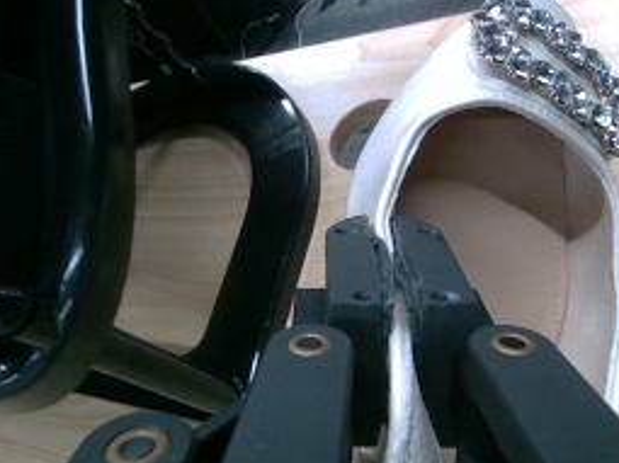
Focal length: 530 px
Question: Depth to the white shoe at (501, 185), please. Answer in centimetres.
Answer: 16.6 cm

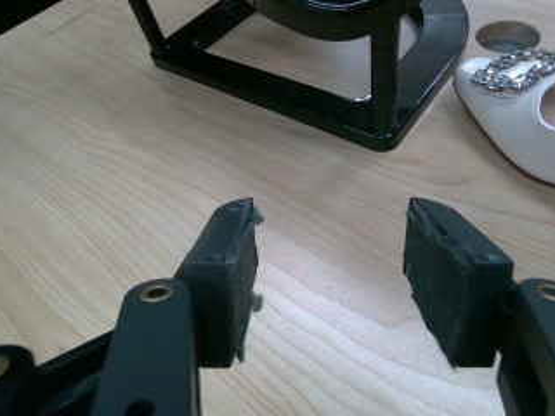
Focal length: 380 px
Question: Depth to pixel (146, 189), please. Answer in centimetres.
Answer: 28.4 cm

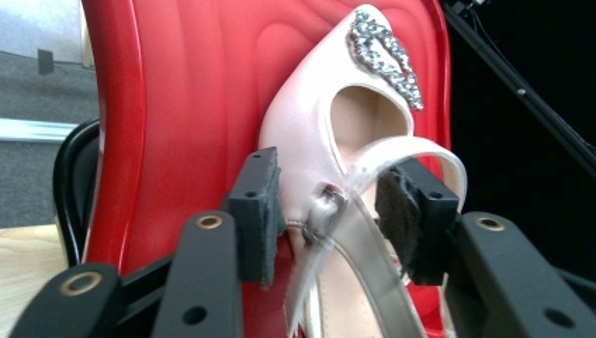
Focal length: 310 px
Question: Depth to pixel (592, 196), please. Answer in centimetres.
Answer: 89.9 cm

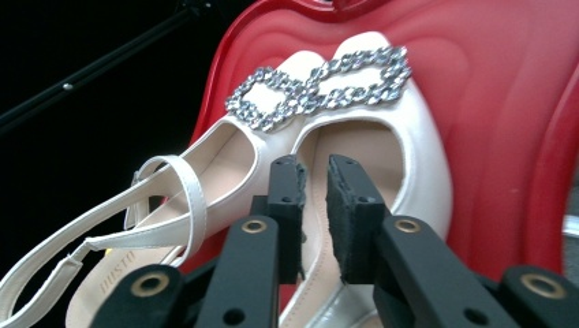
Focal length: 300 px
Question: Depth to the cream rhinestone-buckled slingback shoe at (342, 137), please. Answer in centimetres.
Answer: 17.0 cm

